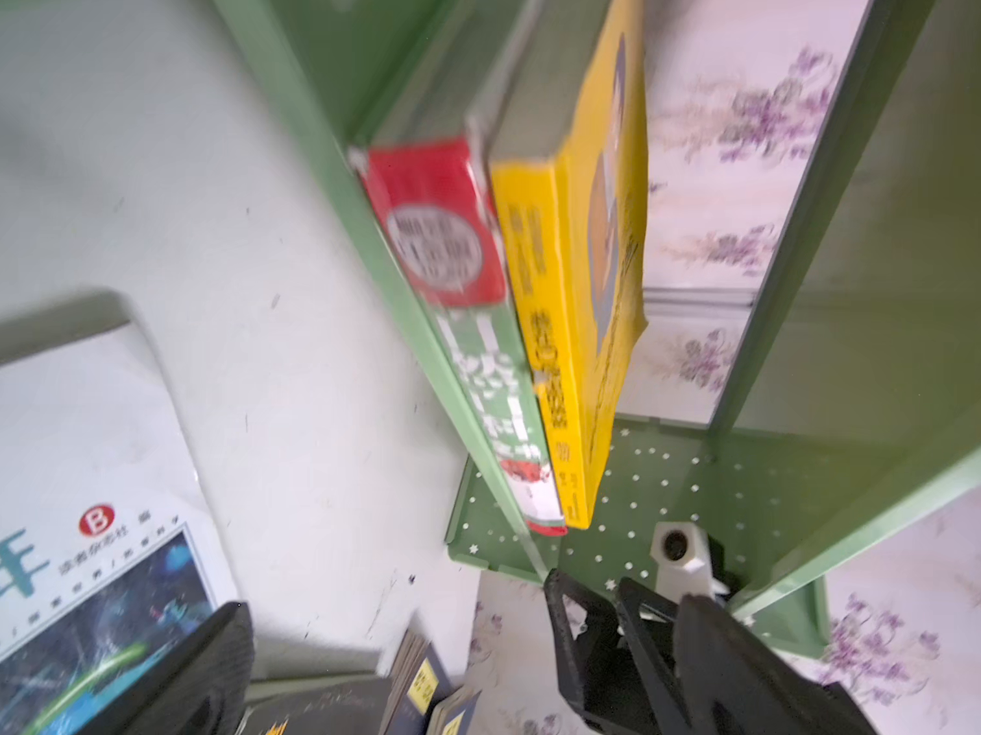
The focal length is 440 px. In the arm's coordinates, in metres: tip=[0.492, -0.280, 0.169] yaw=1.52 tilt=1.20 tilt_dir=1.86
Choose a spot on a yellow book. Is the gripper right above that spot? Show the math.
Yellow book: pixel (560, 193)
Spot straight below the gripper: (57, 508)
Gap right in the image: about 0.017 m
Gap up in the image: about 0.085 m
Image right, in the arm's axes = (cos(yaw), sin(yaw)) = (cos(1.52), sin(1.52)) = (0.051, 0.999)
Image up, in the arm's axes = (-sin(yaw), cos(yaw)) = (-0.999, 0.051)
Move = gap right * image right + gap up * image up = 0.017 * (0.051, 0.999) + 0.085 * (-0.999, 0.051) = (-0.084, 0.021) m
New position = tip + move = (0.492, -0.280) + (-0.084, 0.021) = (0.408, -0.259) m
Length of the move = sqrt((-0.084)^2 + 0.021^2) = 0.087 m
Lined up (within 0.02 m)? 0.087 >= 0.02, so no
